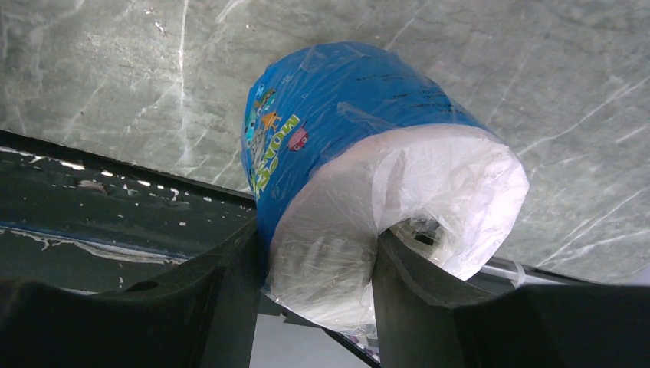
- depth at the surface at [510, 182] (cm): 11.5
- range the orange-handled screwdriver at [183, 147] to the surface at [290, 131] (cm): Not in the image
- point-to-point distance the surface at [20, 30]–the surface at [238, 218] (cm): 15.9
